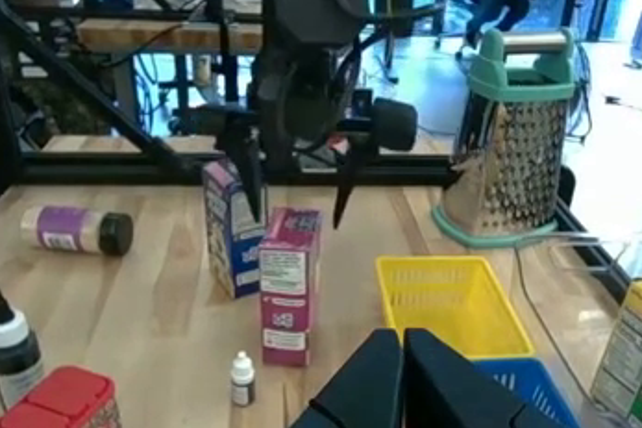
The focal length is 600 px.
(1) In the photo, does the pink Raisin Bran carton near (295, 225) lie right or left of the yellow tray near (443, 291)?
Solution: left
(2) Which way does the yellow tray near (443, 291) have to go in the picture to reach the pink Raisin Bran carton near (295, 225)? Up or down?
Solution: up
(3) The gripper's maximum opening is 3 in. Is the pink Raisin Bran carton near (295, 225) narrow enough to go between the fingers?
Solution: yes
